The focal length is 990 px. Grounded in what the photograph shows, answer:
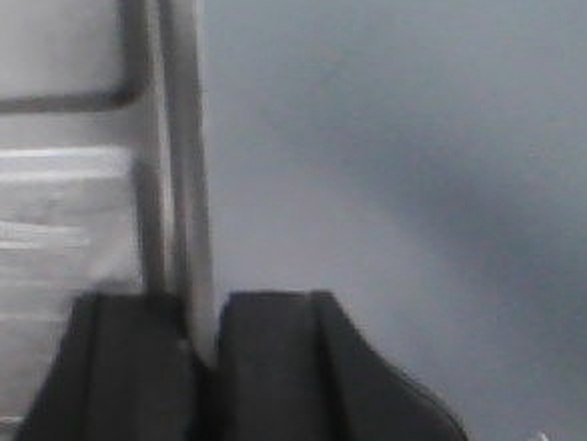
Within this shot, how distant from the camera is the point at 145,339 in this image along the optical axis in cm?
9.8

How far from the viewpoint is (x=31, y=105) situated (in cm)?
10.8

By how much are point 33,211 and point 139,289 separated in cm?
1.5

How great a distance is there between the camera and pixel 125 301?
0.11 metres

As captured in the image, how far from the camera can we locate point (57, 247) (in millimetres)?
116

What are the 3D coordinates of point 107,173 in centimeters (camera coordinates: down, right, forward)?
(-0.5, -2.1, 11.2)

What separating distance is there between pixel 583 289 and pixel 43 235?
892 mm

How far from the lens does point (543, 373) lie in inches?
38.21

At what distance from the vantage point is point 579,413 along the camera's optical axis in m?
0.97

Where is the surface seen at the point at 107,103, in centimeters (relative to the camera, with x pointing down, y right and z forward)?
(-1.3, -2.1, 10.9)

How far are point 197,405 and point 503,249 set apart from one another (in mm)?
882

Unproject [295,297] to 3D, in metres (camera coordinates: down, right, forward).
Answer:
(0.008, 0.000, 0.106)

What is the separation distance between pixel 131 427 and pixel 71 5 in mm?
45

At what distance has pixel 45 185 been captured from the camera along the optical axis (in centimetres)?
11.3

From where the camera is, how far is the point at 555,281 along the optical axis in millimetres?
956

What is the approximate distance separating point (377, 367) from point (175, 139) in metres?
0.03

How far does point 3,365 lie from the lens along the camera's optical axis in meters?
0.13
